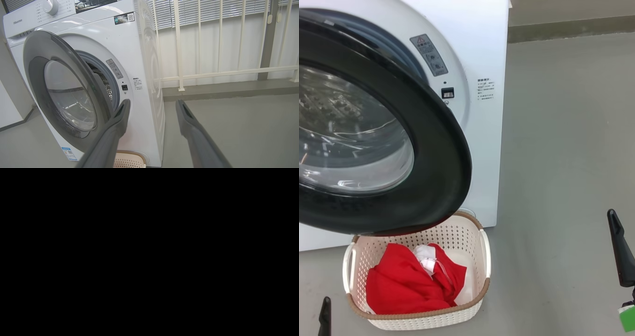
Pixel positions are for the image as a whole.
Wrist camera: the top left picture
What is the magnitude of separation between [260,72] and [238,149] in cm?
98.8

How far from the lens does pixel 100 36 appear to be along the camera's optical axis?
37.7 cm

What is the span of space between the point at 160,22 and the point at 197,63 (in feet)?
1.961

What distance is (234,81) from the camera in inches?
51.93

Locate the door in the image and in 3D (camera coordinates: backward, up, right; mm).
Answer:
[65, 93], at (-529, 1, -384)

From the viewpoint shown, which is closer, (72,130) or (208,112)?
(72,130)

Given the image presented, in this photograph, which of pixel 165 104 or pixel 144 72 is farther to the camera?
pixel 165 104

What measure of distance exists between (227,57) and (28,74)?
154.0 cm

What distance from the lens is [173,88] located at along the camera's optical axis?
1.426m

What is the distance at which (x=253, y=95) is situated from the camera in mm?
1082

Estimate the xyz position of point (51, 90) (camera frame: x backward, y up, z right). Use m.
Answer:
(-0.504, 0.015, -0.431)

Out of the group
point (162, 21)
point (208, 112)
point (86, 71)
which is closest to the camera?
point (86, 71)

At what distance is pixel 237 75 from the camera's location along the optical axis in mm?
1291

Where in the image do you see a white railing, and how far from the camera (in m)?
[210, 74], 1.245 m

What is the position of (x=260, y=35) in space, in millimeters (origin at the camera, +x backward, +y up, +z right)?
(-1060, 569, 1081)

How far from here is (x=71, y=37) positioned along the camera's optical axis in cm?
40.8

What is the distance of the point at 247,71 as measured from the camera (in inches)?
45.55

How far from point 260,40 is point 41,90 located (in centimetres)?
174.6

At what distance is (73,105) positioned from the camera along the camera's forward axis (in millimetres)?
555
